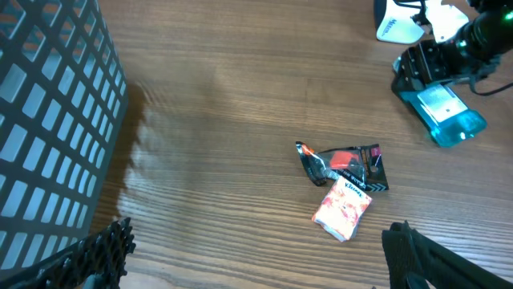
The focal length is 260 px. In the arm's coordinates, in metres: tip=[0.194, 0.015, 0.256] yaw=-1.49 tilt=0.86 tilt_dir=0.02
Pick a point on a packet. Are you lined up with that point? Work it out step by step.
Packet: pixel (353, 163)
Spot straight below the gripper: (241, 251)
Error right in the image ≈ 0.161 m
Error up in the image ≈ 0.121 m
Image right, in the arm's axes = (cos(yaw), sin(yaw)) = (cos(-1.49), sin(-1.49)) = (0.081, -0.997)
Image up, in the arm's axes = (-sin(yaw), cos(yaw)) = (0.997, 0.081)
Move = error right × image right + error up × image up = 0.161 × (0.081, -0.997) + 0.121 × (0.997, 0.081) = (0.134, -0.151) m
New position = tip + move = (0.194, 0.015) + (0.134, -0.151) = (0.328, -0.136) m
Length of the move = √(0.134² + (-0.151)²) = 0.202 m
Lined up (within 0.02 m)? 0.202 ≥ 0.02, so no
